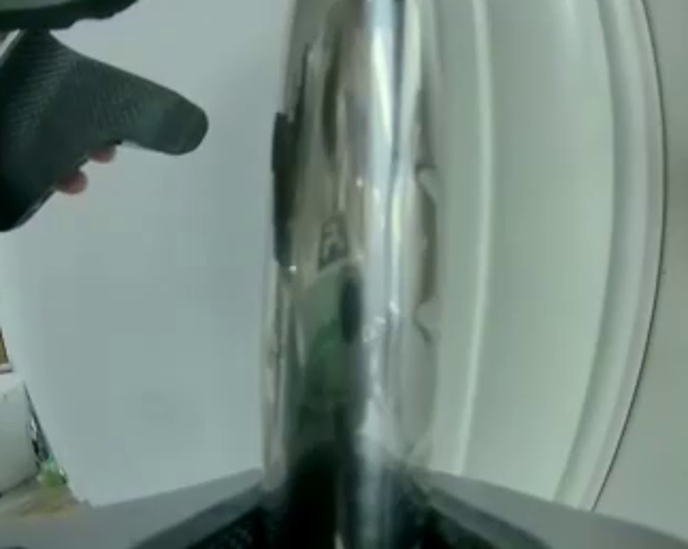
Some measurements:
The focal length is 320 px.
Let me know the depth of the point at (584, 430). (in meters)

0.134 metres

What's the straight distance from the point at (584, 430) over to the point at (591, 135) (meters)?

0.147 metres

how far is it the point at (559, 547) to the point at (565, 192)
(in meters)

0.131 metres

